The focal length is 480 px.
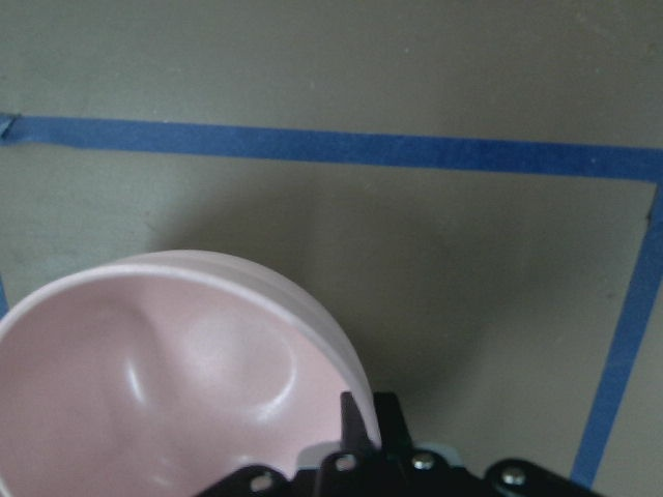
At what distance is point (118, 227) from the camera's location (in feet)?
0.555

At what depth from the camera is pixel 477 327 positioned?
0.172 meters

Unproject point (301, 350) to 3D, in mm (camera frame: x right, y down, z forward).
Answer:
(-11, 36, 174)

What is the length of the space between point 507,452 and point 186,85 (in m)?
0.180

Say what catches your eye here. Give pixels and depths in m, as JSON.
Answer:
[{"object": "bowl", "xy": [207, 276], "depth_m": 0.124}]

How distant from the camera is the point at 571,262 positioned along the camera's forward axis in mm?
160

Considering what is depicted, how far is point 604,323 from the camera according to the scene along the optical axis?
0.167m

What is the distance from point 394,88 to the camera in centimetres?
14.4

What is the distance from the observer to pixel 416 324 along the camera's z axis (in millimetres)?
173

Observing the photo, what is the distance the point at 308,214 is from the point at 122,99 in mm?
69

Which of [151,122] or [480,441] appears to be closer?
[151,122]

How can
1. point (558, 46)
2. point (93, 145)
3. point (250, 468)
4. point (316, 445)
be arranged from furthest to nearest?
point (316, 445), point (93, 145), point (558, 46), point (250, 468)

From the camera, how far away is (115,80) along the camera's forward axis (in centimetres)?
15.0

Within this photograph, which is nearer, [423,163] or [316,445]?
[423,163]

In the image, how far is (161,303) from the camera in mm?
165

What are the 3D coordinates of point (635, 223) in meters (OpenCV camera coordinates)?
(0.097, -0.009, 0.153)

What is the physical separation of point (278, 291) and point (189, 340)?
5.8 cm

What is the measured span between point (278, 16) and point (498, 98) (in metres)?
0.069
